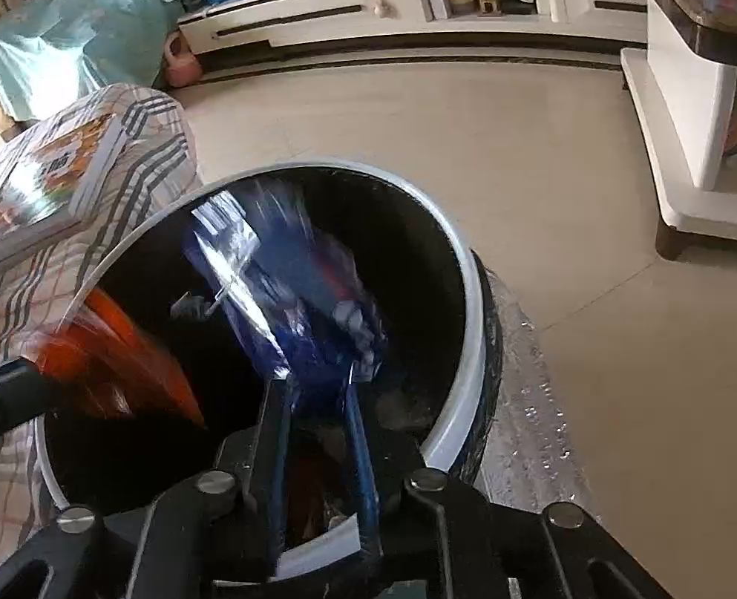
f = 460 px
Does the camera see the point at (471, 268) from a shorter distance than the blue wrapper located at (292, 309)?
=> No
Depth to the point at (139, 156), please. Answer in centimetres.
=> Looking through the camera, the point at (139, 156) is about 37.6 centimetres away.
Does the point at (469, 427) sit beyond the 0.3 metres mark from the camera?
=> No
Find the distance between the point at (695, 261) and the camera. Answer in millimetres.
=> The point at (695, 261) has a depth from the camera of 679 millimetres.
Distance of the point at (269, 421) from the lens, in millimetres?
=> The distance from the camera to the point at (269, 421) is 89 millimetres.
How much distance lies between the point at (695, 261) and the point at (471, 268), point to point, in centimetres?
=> Measured point to point, the point at (695, 261) and the point at (471, 268) are 77.3 centimetres apart.
